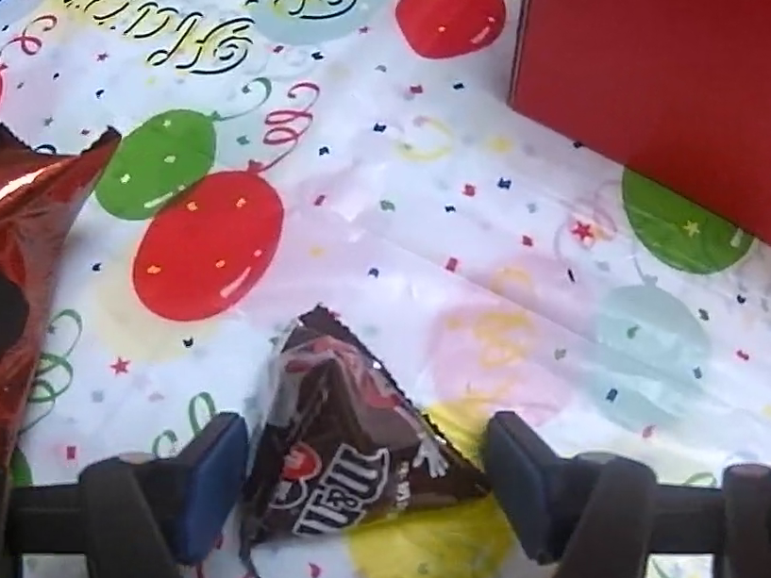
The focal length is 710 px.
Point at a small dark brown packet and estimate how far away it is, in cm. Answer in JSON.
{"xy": [346, 454], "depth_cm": 13.7}
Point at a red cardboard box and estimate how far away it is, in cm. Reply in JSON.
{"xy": [724, 33], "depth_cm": 14.0}
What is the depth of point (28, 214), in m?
0.149
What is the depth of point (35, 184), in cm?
14.6
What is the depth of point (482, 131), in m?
0.208
